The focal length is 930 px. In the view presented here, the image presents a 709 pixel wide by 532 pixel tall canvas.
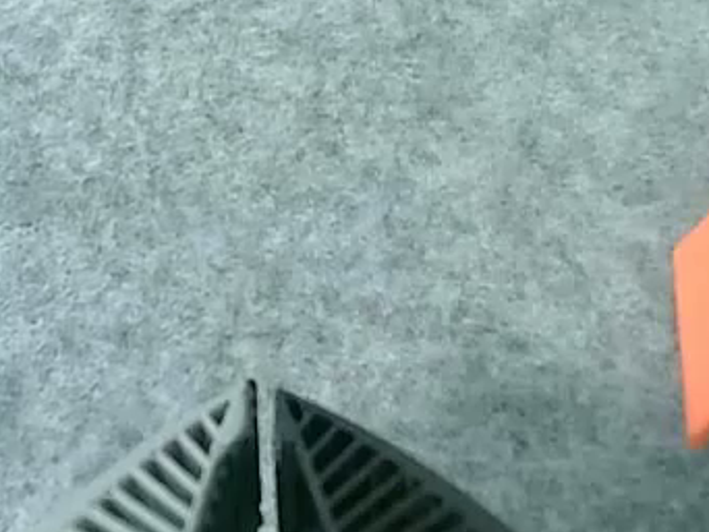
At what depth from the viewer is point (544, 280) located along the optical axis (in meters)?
0.180

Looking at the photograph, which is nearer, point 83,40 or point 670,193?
point 670,193

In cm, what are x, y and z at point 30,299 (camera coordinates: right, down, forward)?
(-7.0, 0.7, 20.1)

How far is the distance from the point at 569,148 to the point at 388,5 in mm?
54

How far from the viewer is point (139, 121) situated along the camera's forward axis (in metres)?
0.212

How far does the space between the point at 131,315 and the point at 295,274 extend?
3.6 centimetres

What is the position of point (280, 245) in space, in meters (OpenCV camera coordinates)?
(-0.015, -0.004, 0.193)

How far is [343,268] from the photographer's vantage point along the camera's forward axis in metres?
0.189

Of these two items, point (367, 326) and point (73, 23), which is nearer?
point (367, 326)

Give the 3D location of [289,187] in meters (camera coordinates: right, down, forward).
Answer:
(-0.014, -0.017, 0.198)

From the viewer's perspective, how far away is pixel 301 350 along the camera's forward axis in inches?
7.27

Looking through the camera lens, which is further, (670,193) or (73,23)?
(73,23)

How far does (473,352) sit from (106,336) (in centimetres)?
7.6

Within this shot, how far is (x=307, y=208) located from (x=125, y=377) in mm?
51

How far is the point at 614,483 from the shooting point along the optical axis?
165 mm

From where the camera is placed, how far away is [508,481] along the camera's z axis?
6.64 inches

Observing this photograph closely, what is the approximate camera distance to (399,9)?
0.684ft

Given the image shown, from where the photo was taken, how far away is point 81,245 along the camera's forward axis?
203mm

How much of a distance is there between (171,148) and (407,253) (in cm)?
6.0

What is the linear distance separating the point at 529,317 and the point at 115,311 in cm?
8.5

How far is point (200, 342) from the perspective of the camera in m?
0.189
